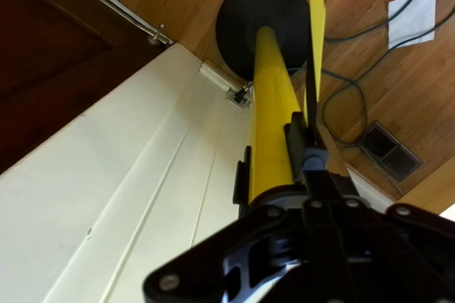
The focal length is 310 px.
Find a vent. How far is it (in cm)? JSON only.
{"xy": [396, 159], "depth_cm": 138.0}
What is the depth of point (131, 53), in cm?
91.6
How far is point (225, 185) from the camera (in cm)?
68.9
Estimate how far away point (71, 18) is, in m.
0.837
